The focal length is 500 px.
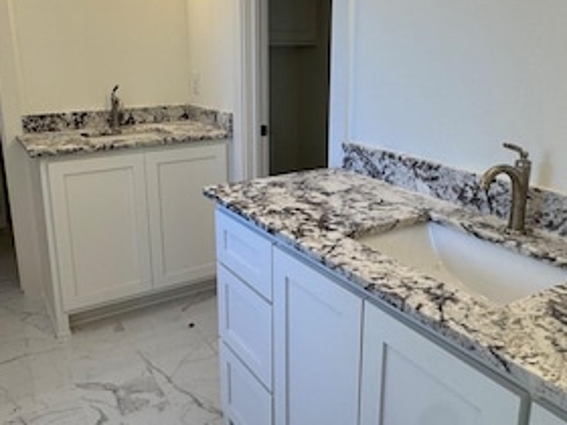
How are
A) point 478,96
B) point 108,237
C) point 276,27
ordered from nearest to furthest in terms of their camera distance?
point 478,96 → point 108,237 → point 276,27

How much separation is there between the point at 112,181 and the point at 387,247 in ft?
5.06

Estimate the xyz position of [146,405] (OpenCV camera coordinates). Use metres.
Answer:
(-0.53, 0.73, 1.99)

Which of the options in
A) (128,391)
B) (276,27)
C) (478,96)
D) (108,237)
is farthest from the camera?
(276,27)

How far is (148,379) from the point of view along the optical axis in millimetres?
2152

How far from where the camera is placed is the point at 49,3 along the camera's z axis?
242cm

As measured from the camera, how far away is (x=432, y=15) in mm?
1424

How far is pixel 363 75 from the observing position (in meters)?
1.70

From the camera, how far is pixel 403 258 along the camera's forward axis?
1.38m

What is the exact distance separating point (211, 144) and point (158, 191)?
36 centimetres

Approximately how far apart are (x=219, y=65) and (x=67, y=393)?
1670 mm

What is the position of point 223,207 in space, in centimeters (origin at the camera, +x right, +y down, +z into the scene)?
(-18, -2, 147)

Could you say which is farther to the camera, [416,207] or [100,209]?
[100,209]

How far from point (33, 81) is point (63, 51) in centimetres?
22

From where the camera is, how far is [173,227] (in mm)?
2624

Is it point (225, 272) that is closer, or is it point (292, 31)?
point (225, 272)

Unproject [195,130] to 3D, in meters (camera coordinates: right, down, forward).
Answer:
(-0.48, -0.45, 2.64)

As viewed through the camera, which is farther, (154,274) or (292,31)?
(292,31)

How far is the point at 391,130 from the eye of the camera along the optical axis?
1.64 m

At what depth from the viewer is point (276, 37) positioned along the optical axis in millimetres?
3050

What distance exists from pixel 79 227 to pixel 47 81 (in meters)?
0.81

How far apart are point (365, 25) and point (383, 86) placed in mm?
221

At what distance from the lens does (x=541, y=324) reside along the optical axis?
2.78 feet
